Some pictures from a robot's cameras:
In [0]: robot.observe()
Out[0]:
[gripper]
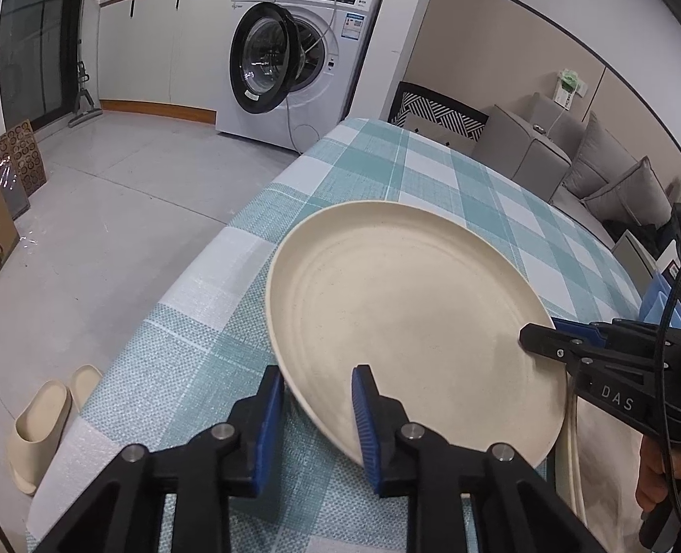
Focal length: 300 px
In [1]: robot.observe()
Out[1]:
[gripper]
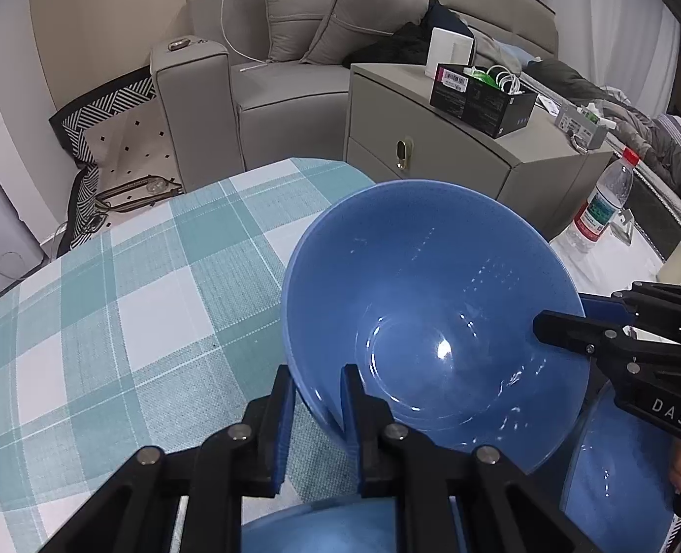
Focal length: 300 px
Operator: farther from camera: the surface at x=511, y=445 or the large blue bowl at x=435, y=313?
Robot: Looks like the large blue bowl at x=435, y=313.
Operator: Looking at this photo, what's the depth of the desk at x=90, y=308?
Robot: Looks like 20.7 centimeters.
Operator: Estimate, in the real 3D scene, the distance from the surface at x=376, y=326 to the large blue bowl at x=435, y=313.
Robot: Estimated: 4.3 centimeters.
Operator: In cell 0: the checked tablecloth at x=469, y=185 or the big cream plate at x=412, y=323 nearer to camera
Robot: The big cream plate is in front.
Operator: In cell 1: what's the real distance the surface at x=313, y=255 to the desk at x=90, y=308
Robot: Around 22.6 centimeters.
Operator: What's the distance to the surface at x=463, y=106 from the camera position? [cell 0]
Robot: Around 138.9 centimeters.
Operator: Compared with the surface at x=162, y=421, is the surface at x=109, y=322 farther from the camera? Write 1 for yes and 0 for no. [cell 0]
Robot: 1
